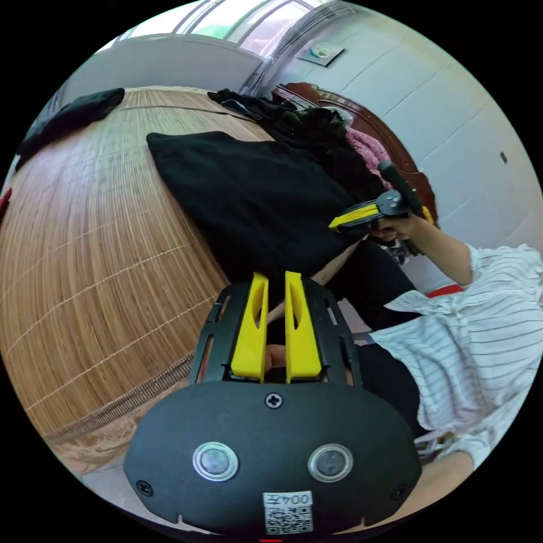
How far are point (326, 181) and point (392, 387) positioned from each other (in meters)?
0.617

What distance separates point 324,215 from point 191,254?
1.046ft

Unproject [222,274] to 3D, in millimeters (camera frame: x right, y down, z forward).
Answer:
(-62, -3, 184)

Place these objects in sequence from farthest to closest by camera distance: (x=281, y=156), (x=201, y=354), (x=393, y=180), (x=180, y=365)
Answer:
(x=281, y=156) > (x=393, y=180) > (x=180, y=365) > (x=201, y=354)

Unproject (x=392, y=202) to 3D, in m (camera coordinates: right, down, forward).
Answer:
(0.260, -0.162, 0.274)

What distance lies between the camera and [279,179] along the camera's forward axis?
0.315 metres

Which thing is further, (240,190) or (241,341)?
(240,190)

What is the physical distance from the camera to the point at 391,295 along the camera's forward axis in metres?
0.478

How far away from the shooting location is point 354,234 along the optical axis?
0.392m

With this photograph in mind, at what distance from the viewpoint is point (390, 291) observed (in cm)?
48.4

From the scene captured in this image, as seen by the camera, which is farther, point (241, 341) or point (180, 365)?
point (180, 365)

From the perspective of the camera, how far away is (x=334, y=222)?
0.370 m

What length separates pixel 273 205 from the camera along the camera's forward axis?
0.257 meters

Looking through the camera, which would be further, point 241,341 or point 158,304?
point 158,304

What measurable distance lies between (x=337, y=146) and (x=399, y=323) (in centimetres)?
81.4

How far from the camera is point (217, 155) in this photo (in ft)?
0.775

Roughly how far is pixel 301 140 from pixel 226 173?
0.675 m

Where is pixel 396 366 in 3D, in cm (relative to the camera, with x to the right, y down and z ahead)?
(25.5, 19.0, 24.4)

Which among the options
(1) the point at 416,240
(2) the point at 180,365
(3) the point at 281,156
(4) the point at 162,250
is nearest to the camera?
(2) the point at 180,365

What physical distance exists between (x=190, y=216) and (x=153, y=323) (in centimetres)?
14.6

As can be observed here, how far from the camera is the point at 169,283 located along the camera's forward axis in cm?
14.6

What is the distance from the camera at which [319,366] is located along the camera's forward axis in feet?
0.206

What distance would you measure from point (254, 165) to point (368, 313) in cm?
61.9
